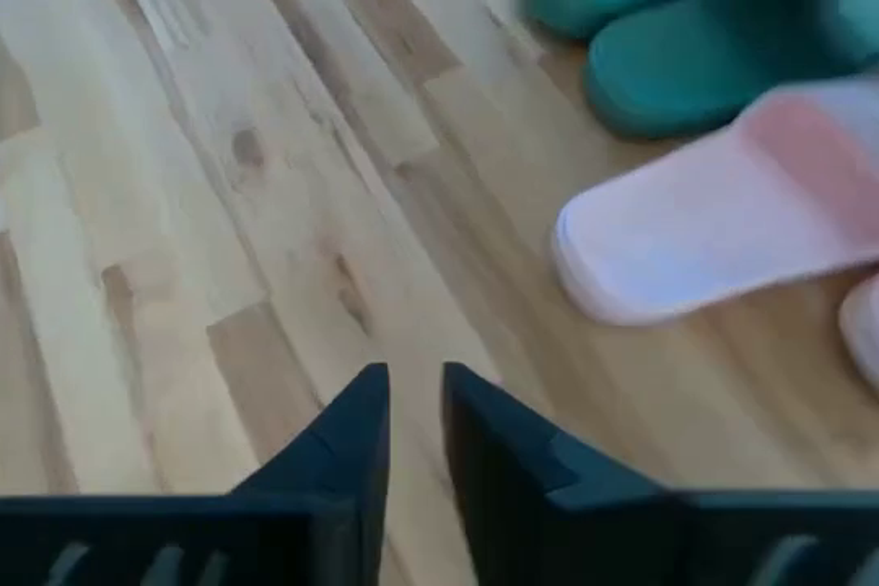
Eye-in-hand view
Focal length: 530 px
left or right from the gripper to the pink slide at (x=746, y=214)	right
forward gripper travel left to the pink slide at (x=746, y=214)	0.18 meters
